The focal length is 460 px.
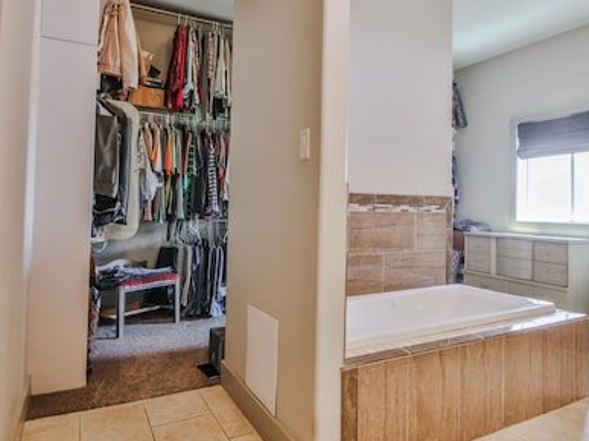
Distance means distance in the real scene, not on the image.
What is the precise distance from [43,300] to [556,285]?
3771 millimetres

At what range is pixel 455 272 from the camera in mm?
4875

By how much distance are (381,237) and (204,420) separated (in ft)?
5.14

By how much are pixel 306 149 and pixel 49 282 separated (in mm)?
1618

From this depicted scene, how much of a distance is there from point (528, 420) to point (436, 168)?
183 cm

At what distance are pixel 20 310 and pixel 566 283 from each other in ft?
12.6

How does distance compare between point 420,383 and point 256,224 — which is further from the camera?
point 256,224

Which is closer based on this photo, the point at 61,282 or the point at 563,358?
the point at 563,358

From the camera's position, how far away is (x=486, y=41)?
4.52 meters

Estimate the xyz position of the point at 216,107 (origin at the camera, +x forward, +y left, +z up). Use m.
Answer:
(4.27, 0.69, 1.05)

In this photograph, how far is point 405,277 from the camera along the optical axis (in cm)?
320

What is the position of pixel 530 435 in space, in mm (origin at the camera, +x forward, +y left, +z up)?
(1922, -1019, -924)

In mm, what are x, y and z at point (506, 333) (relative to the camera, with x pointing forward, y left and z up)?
(1981, -951, -506)

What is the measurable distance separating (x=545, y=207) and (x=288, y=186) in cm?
377

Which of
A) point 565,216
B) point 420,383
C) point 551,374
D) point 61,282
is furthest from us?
point 565,216

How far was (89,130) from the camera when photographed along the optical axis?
2526mm

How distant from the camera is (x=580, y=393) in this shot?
2242 mm

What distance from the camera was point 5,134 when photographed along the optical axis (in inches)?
55.9

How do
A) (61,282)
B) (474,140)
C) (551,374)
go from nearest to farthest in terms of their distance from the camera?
1. (551,374)
2. (61,282)
3. (474,140)

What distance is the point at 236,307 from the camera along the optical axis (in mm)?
2397

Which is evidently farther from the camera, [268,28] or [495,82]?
[495,82]

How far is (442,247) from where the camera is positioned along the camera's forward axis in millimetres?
3341

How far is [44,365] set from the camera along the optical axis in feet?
8.34
